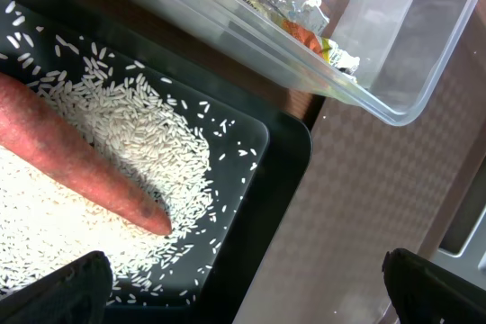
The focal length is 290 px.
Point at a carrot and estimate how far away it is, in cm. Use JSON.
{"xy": [13, 116], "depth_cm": 12.8}
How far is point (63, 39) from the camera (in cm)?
15.0
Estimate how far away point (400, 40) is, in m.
0.174
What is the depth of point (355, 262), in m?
0.338
